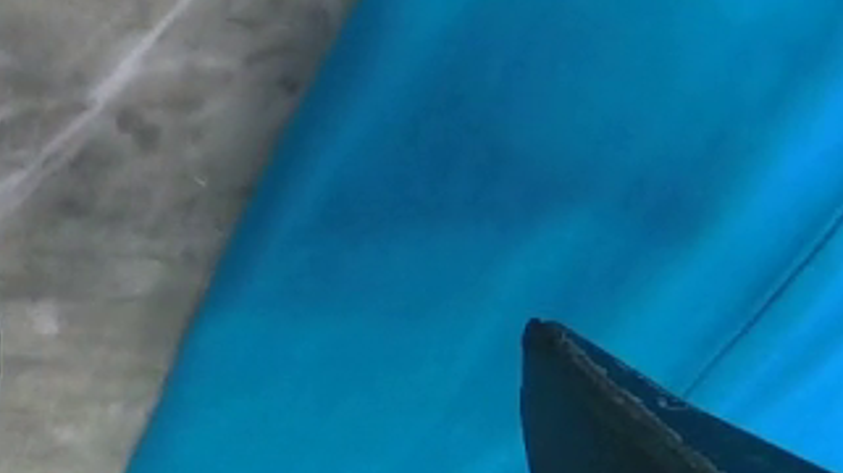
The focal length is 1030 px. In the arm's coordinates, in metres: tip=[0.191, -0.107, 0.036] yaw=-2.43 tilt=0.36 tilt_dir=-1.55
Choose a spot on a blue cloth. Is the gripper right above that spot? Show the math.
Blue cloth: at (728, 69)
Going straight down, the gripper lands at: (221, 220)
Offset right in the picture: about 0.086 m
Offset up in the picture: about 0.021 m
Picture right, in the arm's axes = (cos(yaw), sin(yaw)) = (cos(-2.43), sin(-2.43)) = (-0.757, -0.653)
Picture up, in the arm's axes = (-sin(yaw), cos(yaw)) = (0.653, -0.757)
Move = offset right * picture right + offset up * picture up = 0.086 * (-0.757, -0.653) + 0.021 * (0.653, -0.757) = (-0.051, -0.072) m
New position = tip + move = (0.191, -0.107) + (-0.051, -0.072) = (0.140, -0.179) m
Length of the move = sqrt((-0.051)^2 + (-0.072)^2) = 0.088 m
Lined up (within 0.02 m)? 0.088 >= 0.02, so no
